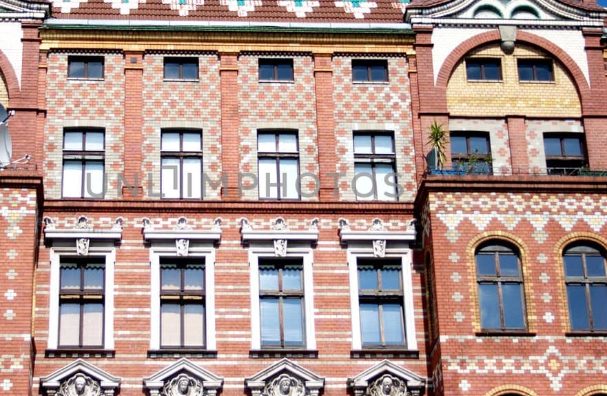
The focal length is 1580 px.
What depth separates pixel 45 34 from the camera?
146ft

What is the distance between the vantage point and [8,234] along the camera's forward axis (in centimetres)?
3985

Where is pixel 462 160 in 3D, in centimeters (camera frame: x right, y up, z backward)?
(438, 103, -4372)

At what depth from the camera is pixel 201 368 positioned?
40196mm

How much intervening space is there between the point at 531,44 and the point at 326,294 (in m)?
10.00

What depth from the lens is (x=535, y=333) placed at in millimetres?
40010

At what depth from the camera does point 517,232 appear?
41161mm

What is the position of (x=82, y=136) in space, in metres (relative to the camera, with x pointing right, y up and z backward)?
(-6.11, 1.70, -43.50)

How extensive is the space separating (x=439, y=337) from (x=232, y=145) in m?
8.15

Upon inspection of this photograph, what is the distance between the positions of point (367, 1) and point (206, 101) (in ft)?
20.5

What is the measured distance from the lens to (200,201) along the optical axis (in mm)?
42273

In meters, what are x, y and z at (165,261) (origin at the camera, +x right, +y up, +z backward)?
(-3.64, -1.69, -41.75)

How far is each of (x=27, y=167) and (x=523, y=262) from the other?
1324 centimetres

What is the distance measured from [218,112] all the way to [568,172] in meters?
9.83

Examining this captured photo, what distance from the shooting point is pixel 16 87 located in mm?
43447

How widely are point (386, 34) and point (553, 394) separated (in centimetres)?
1189

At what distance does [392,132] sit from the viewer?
44299mm

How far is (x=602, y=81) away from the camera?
4536 centimetres
